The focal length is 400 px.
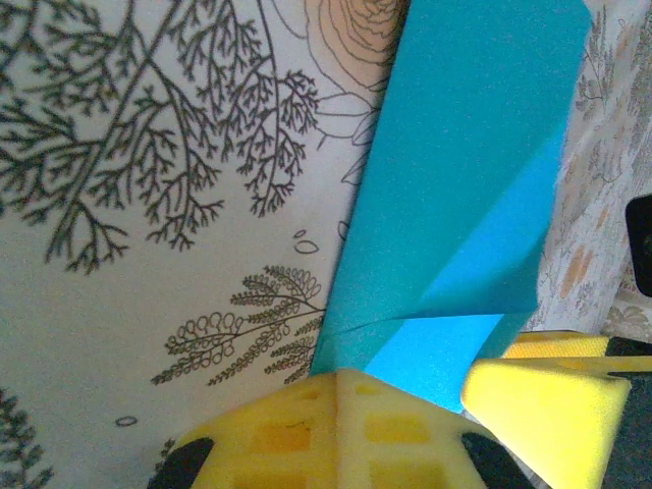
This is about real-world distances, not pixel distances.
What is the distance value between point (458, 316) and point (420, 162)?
5.3 centimetres

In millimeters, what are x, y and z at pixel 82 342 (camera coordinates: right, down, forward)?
(-31, 12, 50)

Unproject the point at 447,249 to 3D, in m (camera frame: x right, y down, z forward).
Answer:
(0.032, 0.001, 0.106)

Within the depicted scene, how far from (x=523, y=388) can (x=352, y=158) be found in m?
0.083

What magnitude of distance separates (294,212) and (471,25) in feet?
0.190

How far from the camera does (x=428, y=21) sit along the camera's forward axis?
7.7 cm

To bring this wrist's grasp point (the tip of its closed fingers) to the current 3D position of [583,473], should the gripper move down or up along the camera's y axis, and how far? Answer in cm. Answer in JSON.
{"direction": "down", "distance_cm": 2.2}

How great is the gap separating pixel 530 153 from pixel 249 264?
9.7 centimetres

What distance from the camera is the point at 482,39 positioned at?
0.089 m

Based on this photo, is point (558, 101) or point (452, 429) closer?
point (452, 429)

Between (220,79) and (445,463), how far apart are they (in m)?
0.062

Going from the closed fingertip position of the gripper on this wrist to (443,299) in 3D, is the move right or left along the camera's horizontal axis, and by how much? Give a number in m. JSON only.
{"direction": "right", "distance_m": 0.030}

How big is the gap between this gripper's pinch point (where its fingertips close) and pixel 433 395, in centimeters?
4.4

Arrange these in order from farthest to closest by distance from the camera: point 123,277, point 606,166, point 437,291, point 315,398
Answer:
point 606,166 > point 437,291 > point 315,398 > point 123,277

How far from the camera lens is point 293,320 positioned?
0.256 ft

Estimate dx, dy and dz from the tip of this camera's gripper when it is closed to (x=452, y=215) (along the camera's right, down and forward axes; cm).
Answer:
(3.0, -4.2, 0.9)

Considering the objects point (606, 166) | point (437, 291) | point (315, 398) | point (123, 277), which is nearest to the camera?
point (123, 277)

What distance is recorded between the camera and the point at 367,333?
0.095 metres

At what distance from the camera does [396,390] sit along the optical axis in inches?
3.14

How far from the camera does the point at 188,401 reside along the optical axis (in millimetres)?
65

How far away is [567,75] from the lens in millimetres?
124

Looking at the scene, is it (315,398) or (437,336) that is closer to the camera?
(315,398)

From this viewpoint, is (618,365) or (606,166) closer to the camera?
(618,365)

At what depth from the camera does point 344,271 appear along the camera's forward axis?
0.275 feet

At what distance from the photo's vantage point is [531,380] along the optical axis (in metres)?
0.109

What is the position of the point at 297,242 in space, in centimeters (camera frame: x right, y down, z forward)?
(-0.6, 0.0, 7.2)
